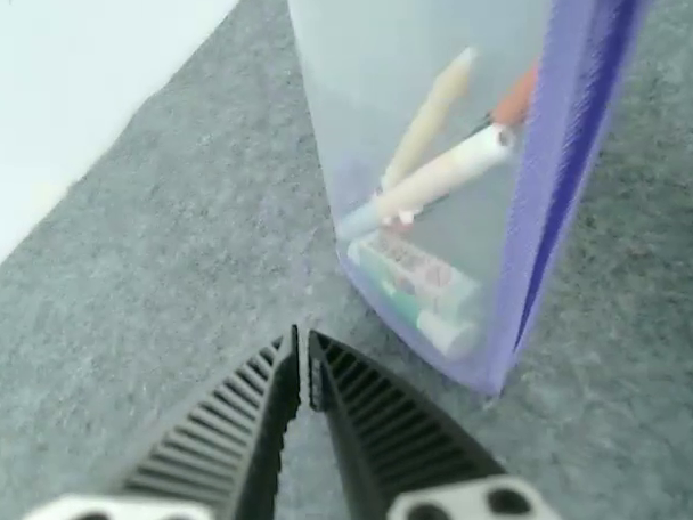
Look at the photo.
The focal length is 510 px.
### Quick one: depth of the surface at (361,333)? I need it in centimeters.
27.0 cm

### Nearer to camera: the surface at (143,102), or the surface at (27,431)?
the surface at (27,431)

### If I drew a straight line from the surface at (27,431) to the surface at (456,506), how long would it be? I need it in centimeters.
32.0 cm

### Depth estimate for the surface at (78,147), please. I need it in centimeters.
44.0 cm

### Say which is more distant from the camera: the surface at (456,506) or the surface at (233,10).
the surface at (233,10)

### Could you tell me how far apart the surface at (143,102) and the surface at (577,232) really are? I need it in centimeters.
39.7 cm

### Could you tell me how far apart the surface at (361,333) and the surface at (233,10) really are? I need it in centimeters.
40.6 cm

